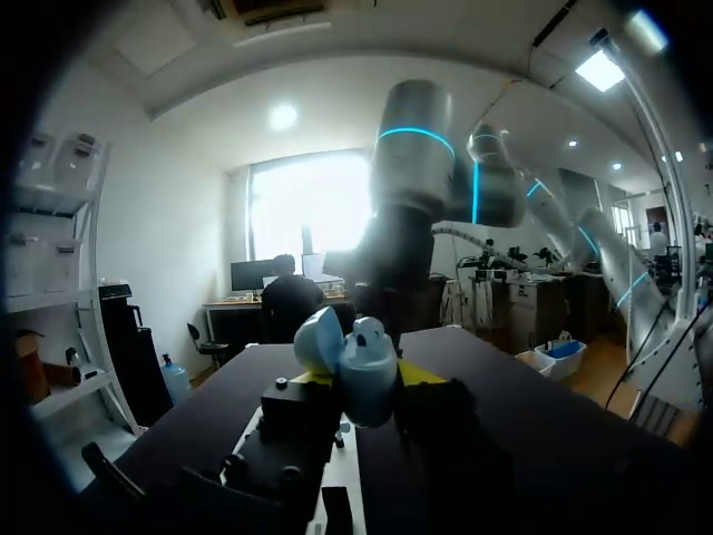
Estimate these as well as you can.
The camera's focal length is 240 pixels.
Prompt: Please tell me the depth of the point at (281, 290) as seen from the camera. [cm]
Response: 161.5cm.

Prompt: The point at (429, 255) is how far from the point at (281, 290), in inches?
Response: 61.1in.

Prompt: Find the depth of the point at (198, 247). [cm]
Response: 207.1cm.

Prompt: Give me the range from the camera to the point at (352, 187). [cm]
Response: 274.1cm.

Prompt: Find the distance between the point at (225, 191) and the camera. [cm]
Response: 261.6cm.

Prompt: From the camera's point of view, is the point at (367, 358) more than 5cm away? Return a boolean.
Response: True

